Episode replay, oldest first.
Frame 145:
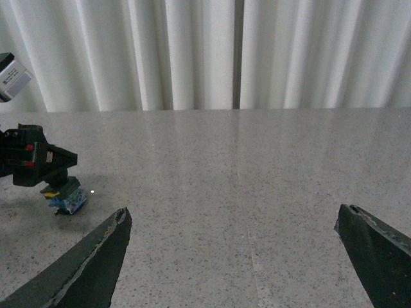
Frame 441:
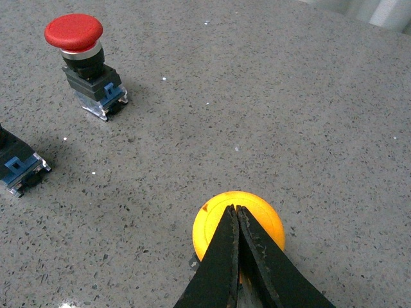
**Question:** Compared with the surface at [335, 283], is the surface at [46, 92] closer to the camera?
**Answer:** no

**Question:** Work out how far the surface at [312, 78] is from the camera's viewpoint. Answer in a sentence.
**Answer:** Along the camera's viewing axis, the surface at [312, 78] is 27.8 cm out.

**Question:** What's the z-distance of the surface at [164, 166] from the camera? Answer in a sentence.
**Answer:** The surface at [164, 166] sits 20.9 cm from the camera.

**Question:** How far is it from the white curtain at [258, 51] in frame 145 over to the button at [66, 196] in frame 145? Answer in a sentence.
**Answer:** A straight line from the white curtain at [258, 51] in frame 145 to the button at [66, 196] in frame 145 would be 52.8 cm long.

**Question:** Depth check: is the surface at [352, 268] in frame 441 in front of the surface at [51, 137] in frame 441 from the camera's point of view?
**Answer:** yes

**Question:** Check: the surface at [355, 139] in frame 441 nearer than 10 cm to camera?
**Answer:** no

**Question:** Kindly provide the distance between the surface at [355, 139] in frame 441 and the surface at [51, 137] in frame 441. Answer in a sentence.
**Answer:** The distance separating the surface at [355, 139] in frame 441 and the surface at [51, 137] in frame 441 is roughly 27.2 cm.

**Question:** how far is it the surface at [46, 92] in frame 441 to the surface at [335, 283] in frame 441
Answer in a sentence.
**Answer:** distance from the surface at [46, 92] in frame 441 to the surface at [335, 283] in frame 441 is roughly 29.6 cm

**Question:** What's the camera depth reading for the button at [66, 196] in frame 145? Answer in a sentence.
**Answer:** The picture puts the button at [66, 196] in frame 145 at a depth of 30.8 cm.

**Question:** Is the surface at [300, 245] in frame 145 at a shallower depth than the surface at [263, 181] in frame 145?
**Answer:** yes

